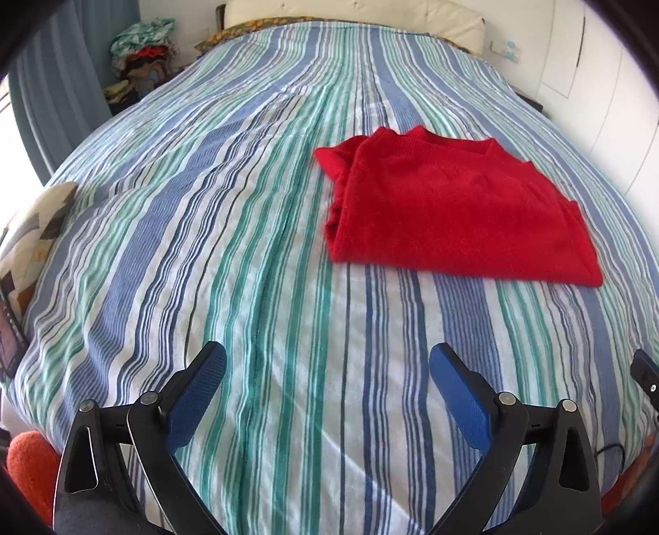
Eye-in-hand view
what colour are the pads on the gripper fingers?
The pads on the gripper fingers are blue.
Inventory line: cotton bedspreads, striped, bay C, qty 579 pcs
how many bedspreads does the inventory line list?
579 pcs
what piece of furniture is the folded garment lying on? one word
Bed
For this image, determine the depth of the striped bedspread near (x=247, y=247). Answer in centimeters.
Around 21.0 cm.
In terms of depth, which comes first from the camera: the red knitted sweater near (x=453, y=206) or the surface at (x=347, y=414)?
The surface at (x=347, y=414), by the look of it.
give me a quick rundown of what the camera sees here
A bed with a striped blue, green and white cover fills most of the view, with a folded red sweater lying on it. There's a cream headboard at the far end, a blue-grey curtain and a pile of folded fabric at the far left, and white panels on the right. Two dark gripper fingers with blue pads are in the foreground.
